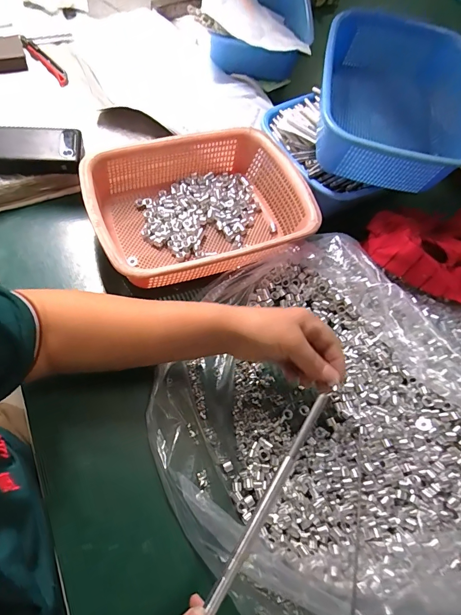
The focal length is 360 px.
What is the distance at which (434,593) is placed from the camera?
1.211ft

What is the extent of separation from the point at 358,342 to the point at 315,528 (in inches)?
9.04

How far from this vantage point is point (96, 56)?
0.760m

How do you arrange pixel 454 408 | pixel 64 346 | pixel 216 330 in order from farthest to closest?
pixel 454 408
pixel 216 330
pixel 64 346

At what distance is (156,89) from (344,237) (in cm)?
62.2

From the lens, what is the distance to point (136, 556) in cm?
33.5

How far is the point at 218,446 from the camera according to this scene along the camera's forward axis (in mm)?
402

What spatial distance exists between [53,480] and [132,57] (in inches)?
34.09

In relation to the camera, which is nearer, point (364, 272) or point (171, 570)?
point (171, 570)

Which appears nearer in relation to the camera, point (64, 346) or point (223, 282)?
point (64, 346)

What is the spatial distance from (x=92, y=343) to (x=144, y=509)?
0.185 metres

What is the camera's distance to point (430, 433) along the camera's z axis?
44.1 centimetres

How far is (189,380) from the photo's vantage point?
42.8cm

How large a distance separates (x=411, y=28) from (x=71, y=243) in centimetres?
59.3

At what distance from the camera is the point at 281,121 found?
1.935 feet

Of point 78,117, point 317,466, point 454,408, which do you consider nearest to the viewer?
point 317,466

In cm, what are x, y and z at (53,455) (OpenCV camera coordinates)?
(-19.2, 16.0, 35.1)

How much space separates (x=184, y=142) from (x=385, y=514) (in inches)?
20.94

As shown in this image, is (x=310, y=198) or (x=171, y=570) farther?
(x=310, y=198)

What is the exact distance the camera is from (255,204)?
0.581 meters

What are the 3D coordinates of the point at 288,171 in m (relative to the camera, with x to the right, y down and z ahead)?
(0.076, -0.194, 0.540)

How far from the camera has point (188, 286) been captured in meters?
0.487

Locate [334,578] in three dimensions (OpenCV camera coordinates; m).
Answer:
(0.097, 0.266, 0.355)
